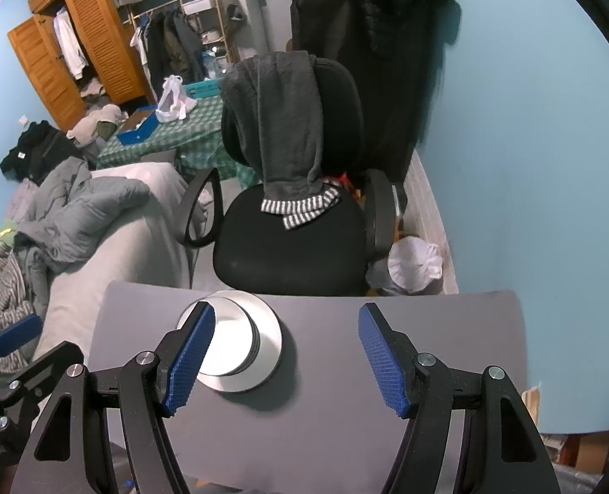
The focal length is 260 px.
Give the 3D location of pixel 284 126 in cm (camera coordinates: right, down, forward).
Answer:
(-5.5, -35.3, 70.7)

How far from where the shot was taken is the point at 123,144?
1319mm

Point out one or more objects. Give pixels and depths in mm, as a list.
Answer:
- plate [266,340]: 383 mm
- bowl [230,344]: 306 mm
- white bag [415,264]: 825 mm

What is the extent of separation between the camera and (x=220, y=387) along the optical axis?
345mm

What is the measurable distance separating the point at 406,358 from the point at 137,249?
105.5cm

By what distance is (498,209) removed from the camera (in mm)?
499

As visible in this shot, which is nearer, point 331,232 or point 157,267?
point 331,232

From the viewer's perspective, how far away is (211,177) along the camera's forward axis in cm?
75.9

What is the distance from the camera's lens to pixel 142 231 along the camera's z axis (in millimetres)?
910

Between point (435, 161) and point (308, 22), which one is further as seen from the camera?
point (435, 161)

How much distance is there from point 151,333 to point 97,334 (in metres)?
0.164

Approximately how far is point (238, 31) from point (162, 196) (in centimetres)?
162.0

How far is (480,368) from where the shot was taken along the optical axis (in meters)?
0.365

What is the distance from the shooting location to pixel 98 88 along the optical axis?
1448mm

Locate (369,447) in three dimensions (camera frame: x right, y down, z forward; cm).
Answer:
(11.3, 32.6, 32.4)

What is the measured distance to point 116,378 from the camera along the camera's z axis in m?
0.058

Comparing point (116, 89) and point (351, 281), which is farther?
point (116, 89)

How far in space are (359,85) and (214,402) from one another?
0.993 metres
